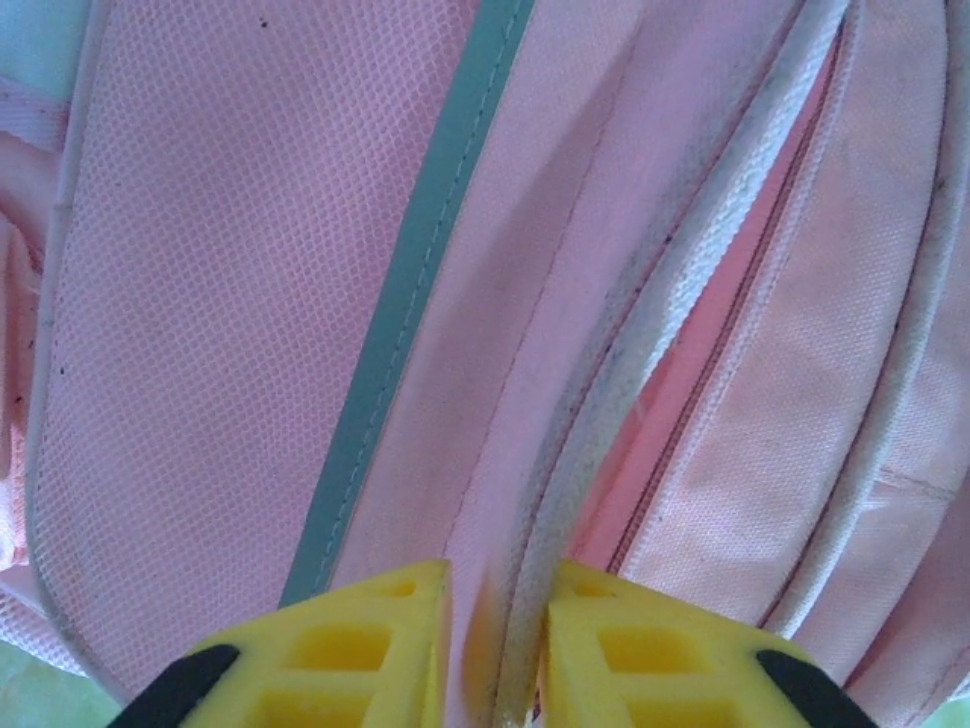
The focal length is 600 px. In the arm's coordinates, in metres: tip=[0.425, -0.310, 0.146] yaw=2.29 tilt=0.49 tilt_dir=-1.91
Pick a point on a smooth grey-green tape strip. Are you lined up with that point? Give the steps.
Smooth grey-green tape strip: at (411, 290)
Spot straight below the gripper: (491, 549)
Gap right in the picture ≈ -0.027 m
Gap up in the picture ≈ 0.042 m
Picture right, in the arm's axes = (cos(yaw), sin(yaw)) = (cos(2.29), sin(2.29)) = (-0.659, 0.752)
Picture up, in the arm's axes = (-sin(yaw), cos(yaw)) = (-0.752, -0.659)
Move = gap right × picture right + gap up × picture up = -0.027 × (-0.659, 0.752) + 0.042 × (-0.752, -0.659) = (-0.014, -0.048) m
Target = tip + move = (0.425, -0.310) + (-0.014, -0.048) = (0.411, -0.358) m
Length of the move = √((-0.014)² + (-0.048)²) = 0.050 m
Lined up (within 0.02 m)? 0.050 ≥ 0.02, so no
